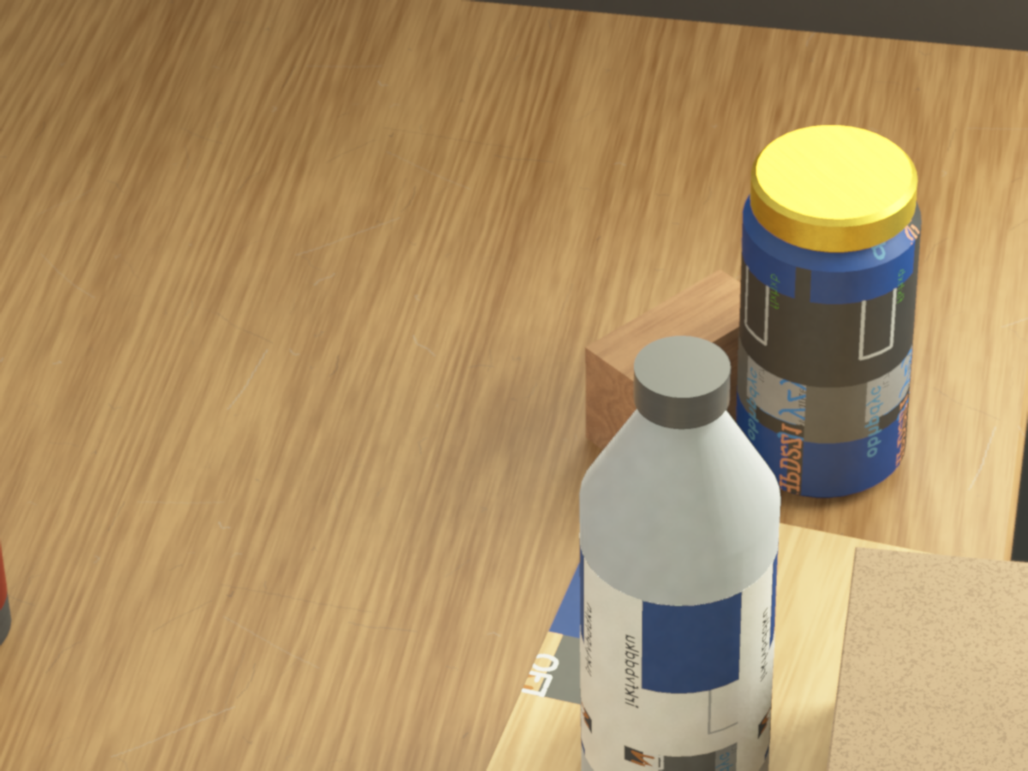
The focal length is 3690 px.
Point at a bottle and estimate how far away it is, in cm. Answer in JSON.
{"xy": [678, 577], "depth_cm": 116.3}
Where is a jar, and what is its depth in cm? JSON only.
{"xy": [828, 308], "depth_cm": 130.2}
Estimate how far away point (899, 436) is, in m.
1.362
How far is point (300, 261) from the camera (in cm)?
148.1
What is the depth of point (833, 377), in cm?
132.3
